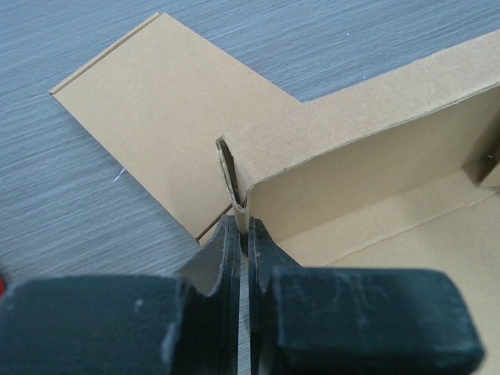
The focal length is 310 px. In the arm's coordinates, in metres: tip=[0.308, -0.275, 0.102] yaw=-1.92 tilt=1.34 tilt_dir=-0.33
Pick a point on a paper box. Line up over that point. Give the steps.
Paper box: at (362, 176)
Going straight down, the gripper lands at: (243, 226)
Gap right in the picture ≈ 0.069 m
Gap up in the picture ≈ 0.040 m
Picture right, in the arm's axes = (cos(yaw), sin(yaw)) = (cos(-1.92), sin(-1.92)) = (-0.342, -0.940)
Picture up, in the arm's axes = (-sin(yaw), cos(yaw)) = (0.940, -0.342)
Move = gap right × picture right + gap up × picture up = 0.069 × (-0.342, -0.940) + 0.040 × (0.940, -0.342) = (0.014, -0.079) m
New position = tip + move = (0.308, -0.275) + (0.014, -0.079) = (0.322, -0.354) m
Length of the move = √(0.014² + (-0.079)²) = 0.080 m
Lined up to begin with (within 0.02 m)? 0.080 ≥ 0.02, so no
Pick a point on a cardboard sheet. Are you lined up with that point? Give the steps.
Cardboard sheet: at (157, 98)
Going straight down, the gripper lands at: (243, 226)
Gap right in the picture ≈ -0.078 m
Gap up in the picture ≈ 0.132 m
Picture right, in the arm's axes = (cos(yaw), sin(yaw)) = (cos(-1.92), sin(-1.92)) = (-0.342, -0.940)
Picture up, in the arm's axes = (-sin(yaw), cos(yaw)) = (0.940, -0.342)
Move = gap right × picture right + gap up × picture up = -0.078 × (-0.342, -0.940) + 0.132 × (0.940, -0.342) = (0.151, 0.028) m
New position = tip + move = (0.308, -0.275) + (0.151, 0.028) = (0.459, -0.247) m
Length of the move = √(0.151² + 0.028²) = 0.154 m
Lined up (within 0.02 m)? 0.154 ≥ 0.02, so no
